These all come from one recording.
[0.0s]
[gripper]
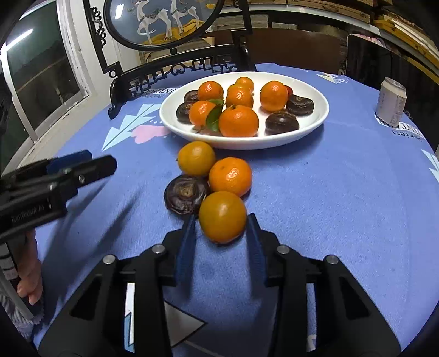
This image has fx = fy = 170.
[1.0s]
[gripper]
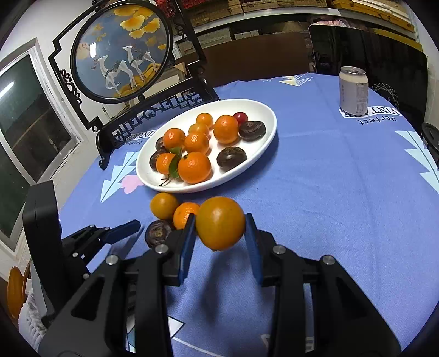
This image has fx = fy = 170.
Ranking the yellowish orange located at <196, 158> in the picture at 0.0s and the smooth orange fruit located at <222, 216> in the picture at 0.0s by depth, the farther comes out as the yellowish orange.
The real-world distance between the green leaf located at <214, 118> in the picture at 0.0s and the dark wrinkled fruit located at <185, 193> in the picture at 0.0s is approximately 9.8 centimetres.
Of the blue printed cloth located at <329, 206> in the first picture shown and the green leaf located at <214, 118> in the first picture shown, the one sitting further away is the green leaf.
